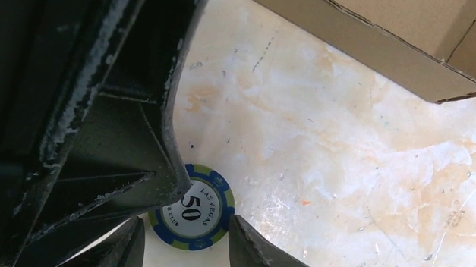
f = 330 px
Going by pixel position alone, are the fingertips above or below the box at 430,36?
below

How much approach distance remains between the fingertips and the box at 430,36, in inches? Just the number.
2.5

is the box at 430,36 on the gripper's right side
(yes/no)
yes

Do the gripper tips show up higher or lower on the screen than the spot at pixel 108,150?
lower

